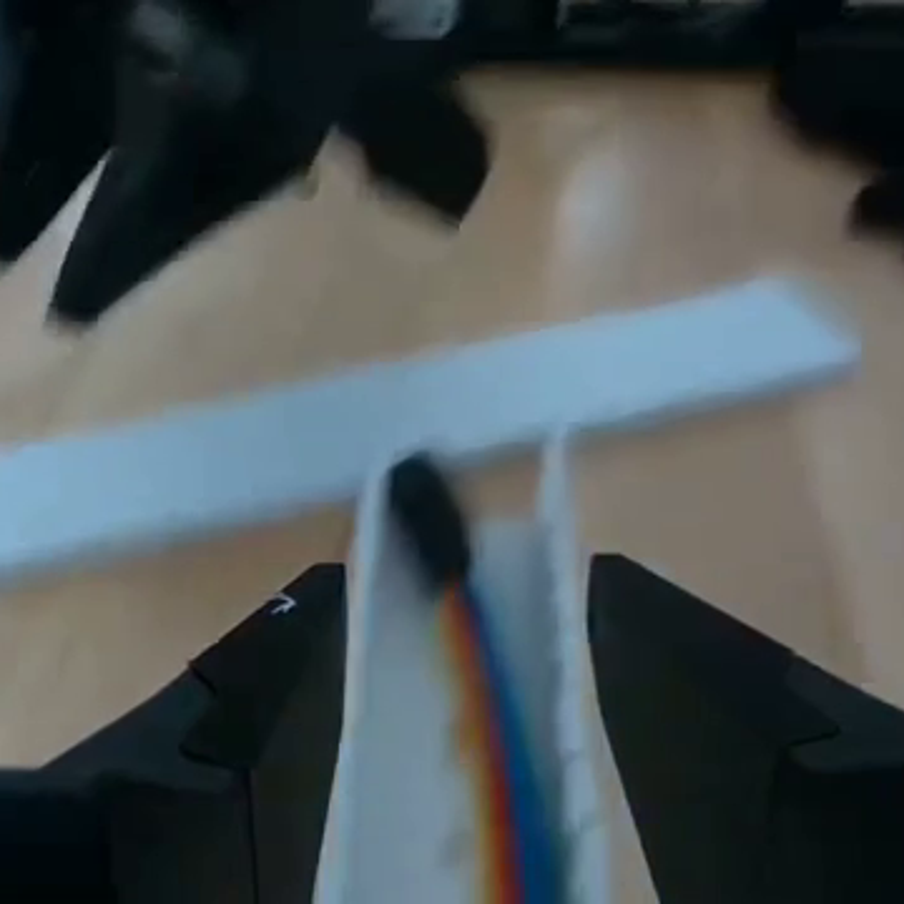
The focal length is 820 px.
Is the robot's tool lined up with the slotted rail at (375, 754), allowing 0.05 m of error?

nope

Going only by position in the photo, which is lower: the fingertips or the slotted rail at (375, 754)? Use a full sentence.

In the photo, the slotted rail at (375, 754) appears lower than the fingertips.

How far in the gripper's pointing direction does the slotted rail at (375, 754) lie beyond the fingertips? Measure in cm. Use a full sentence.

Moving straight along its axis, the tool tip reaches the level of the slotted rail at (375, 754) after 7.1 cm.

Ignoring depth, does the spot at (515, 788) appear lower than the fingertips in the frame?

Yep.

